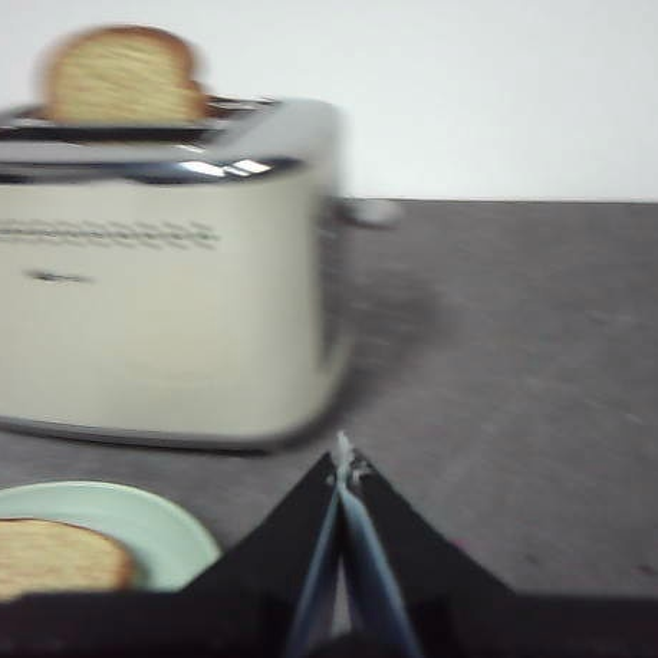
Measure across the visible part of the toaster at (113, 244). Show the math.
Actual size ≈ 17.9 cm
Edge pixels: (107, 125), (123, 439)
Size in the image = √((123 − 107)² + (439 − 125)²) = 314 px
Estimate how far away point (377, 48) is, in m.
0.69
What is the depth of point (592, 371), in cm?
44.8
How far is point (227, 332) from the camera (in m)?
0.34
